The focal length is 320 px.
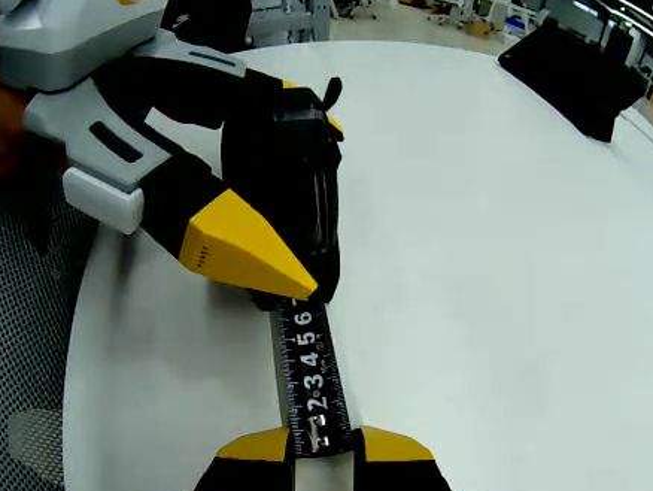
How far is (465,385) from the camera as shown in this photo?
0.427 feet

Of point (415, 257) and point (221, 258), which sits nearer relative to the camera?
point (221, 258)

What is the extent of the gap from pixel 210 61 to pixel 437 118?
20.8 cm

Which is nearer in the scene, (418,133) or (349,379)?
(349,379)

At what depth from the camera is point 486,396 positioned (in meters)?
0.126

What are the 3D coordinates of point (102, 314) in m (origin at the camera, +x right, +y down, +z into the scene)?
(-0.132, 0.037, 0.149)

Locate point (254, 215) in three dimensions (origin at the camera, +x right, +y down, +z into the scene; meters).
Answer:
(-0.026, -0.011, 0.111)

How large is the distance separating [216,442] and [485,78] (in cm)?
49.1

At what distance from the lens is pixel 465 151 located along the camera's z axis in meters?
0.240

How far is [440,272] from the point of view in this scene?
0.552 feet

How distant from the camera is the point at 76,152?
86 millimetres

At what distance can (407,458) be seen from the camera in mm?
77

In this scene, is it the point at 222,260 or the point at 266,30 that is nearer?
the point at 222,260

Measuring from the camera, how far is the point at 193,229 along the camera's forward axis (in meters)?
0.101

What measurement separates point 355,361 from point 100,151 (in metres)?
0.140

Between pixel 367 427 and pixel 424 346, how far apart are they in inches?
2.23

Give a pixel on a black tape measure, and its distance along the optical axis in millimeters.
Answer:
[300,208], 119 millimeters

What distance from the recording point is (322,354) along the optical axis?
0.414 ft
